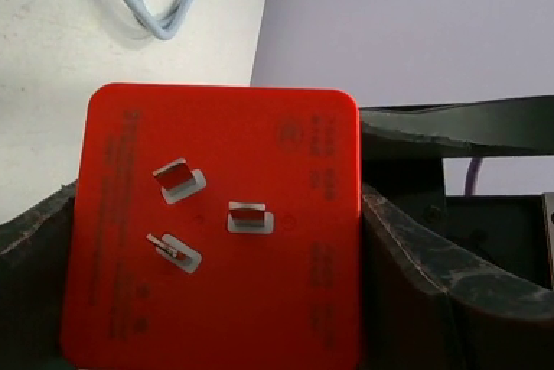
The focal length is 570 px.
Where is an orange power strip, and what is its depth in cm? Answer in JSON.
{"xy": [215, 266], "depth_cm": 11.3}
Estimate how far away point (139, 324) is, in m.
0.11
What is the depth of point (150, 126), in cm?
12.1
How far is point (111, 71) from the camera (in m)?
0.36
